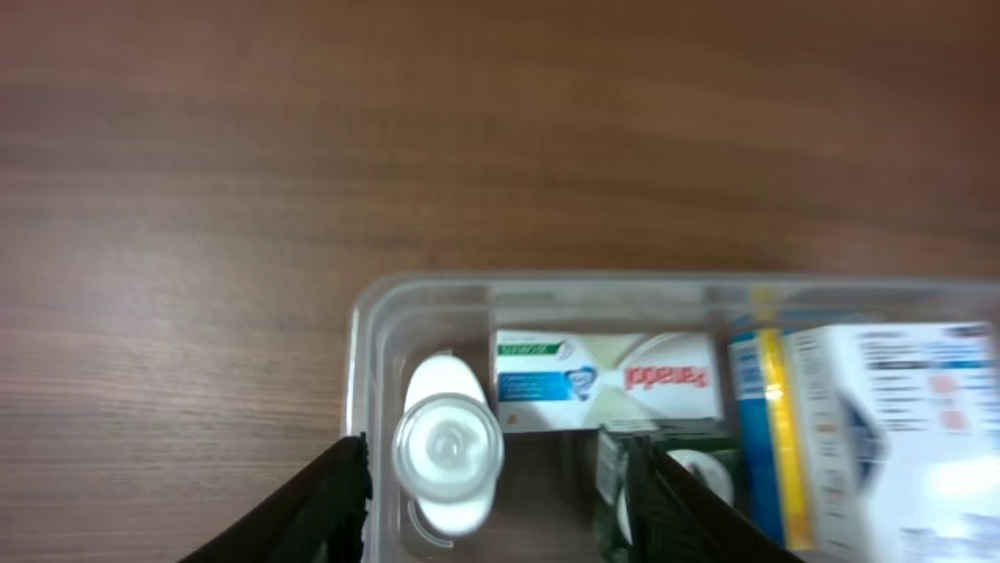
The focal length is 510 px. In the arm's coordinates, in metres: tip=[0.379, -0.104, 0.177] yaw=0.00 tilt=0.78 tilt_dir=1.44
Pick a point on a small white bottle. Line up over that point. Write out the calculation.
Small white bottle: pixel (450, 454)
Spot straight below the gripper: (475, 458)
Gap right in the picture ≈ -0.007 m
Gap up in the picture ≈ 0.001 m
Picture right, in the arm's axes = (cos(yaw), sin(yaw)) = (cos(0.00), sin(0.00)) = (1.000, 0.000)
Picture up, in the arm's axes = (-sin(yaw), cos(yaw)) = (0.000, 1.000)
Move = gap right × picture right + gap up × picture up = -0.007 × (1.000, 0.000) + 0.001 × (0.000, 1.000) = (-0.007, 0.001) m
Target = tip + move = (0.379, -0.104) + (-0.007, 0.001) = (0.372, -0.103) m
Length of the move = √((-0.007)² + 0.001²) = 0.007 m
Lined up before the move (within 0.02 m)? 0.007 < 0.02, so yes
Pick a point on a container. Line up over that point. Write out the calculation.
Container: pixel (363, 319)
Spot straight below the gripper: (475, 458)
Gap right in the picture ≈ -0.039 m
Gap up in the picture ≈ 0.047 m
Picture right, in the arm's axes = (cos(yaw), sin(yaw)) = (cos(0.00), sin(0.00)) = (1.000, 0.000)
Picture up, in the arm's axes = (-sin(yaw), cos(yaw)) = (0.000, 1.000)
Move = gap right × picture right + gap up × picture up = -0.039 × (1.000, 0.000) + 0.047 × (0.000, 1.000) = (-0.039, 0.047) m
Target = tip + move = (0.379, -0.104) + (-0.039, 0.047) = (0.340, -0.057) m
Length of the move = √((-0.039)² + 0.047²) = 0.061 m
Lined up before the move (within 0.02 m)? 0.061 ≥ 0.02, so no
